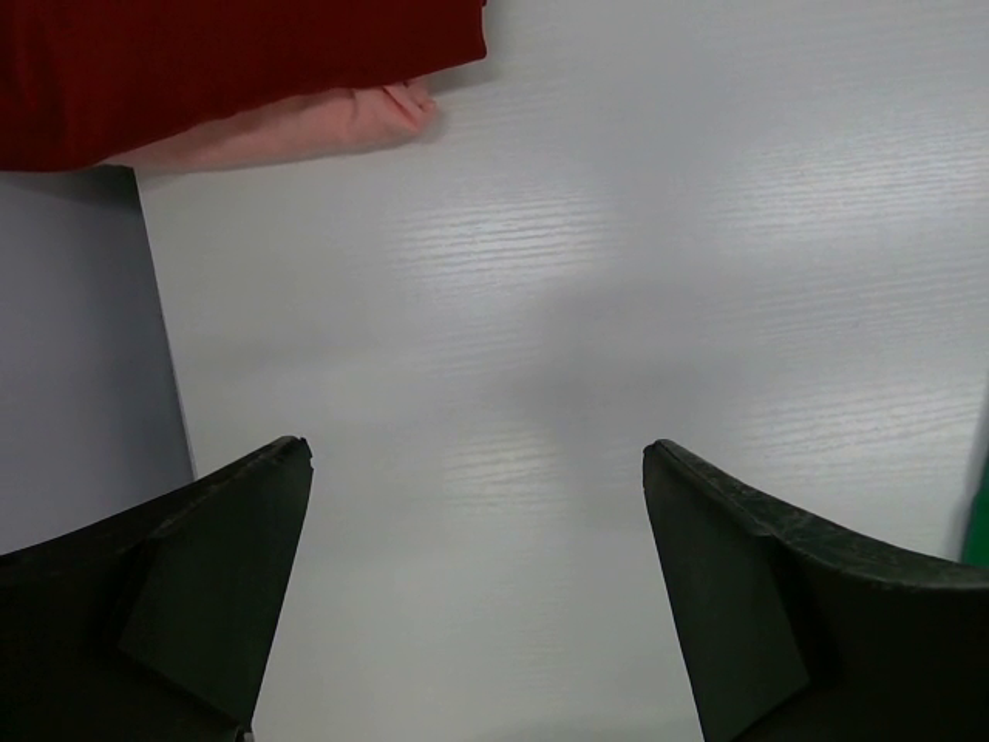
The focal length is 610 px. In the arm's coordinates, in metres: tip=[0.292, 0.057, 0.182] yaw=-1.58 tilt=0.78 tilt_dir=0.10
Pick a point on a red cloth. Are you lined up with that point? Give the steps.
Red cloth: at (104, 78)
Going straight down, the gripper lands at: (524, 373)
Gap right in the image ≈ -0.167 m
Gap up in the image ≈ 0.130 m
Image right, in the arm's axes = (cos(yaw), sin(yaw)) = (cos(-1.58), sin(-1.58)) = (-0.009, -1.000)
Image up, in the arm's axes = (-sin(yaw), cos(yaw)) = (1.000, -0.009)
Move = gap right · image right + gap up · image up = -0.167 · (-0.009, -1.000) + 0.130 · (1.000, -0.009) = (0.132, 0.166) m
Goal = tip + move = (0.292, 0.057) + (0.132, 0.166) = (0.424, 0.223) m
Length of the move = √(0.132² + 0.166²) = 0.212 m
Lined up (within 0.02 m)? 0.212 ≥ 0.02, so no
